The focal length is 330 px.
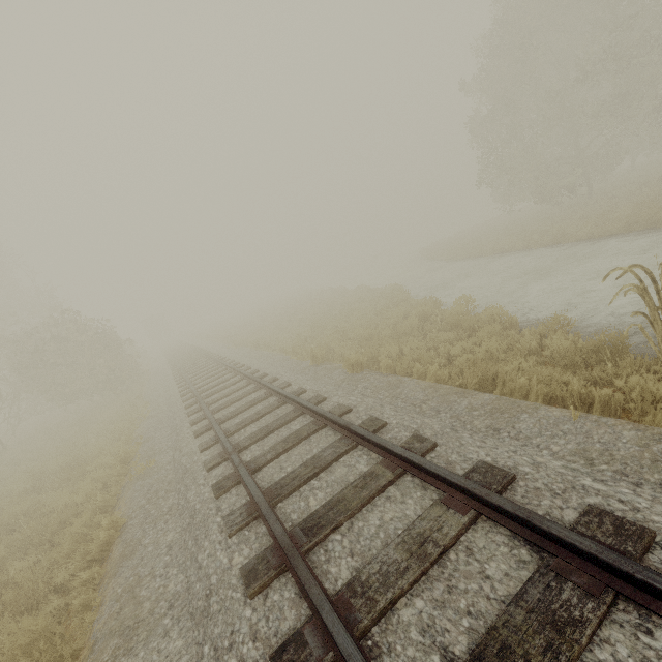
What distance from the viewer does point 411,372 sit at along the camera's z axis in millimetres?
7730

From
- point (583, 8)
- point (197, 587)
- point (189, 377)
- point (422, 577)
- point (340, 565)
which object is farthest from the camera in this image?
point (583, 8)

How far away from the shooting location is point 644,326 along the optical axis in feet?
20.6

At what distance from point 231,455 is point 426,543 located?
11.6 feet

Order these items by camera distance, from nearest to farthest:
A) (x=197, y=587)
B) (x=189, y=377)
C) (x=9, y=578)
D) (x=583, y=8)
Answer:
(x=197, y=587)
(x=9, y=578)
(x=189, y=377)
(x=583, y=8)

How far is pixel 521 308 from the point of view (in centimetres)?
966

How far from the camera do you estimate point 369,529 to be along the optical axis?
322cm

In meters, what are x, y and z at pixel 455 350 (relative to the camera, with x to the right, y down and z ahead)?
(2.69, 0.41, 7.15)

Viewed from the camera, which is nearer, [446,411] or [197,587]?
[197,587]

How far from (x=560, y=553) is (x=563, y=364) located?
13.4 feet

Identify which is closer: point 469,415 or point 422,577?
point 422,577

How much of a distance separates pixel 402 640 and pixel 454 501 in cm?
118

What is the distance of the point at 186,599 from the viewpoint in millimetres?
3449

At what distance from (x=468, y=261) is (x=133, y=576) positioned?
21.8 metres

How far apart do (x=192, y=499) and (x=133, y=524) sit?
114 centimetres

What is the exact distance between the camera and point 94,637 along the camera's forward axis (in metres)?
3.61

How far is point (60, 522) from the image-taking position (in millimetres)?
7270

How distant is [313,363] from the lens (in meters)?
9.98

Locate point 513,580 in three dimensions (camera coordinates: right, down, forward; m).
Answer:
(1.28, 1.76, 2.33)

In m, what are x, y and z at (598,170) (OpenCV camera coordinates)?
(19.34, -11.63, 23.94)

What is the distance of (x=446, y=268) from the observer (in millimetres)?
21984

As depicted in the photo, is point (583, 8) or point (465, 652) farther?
point (583, 8)
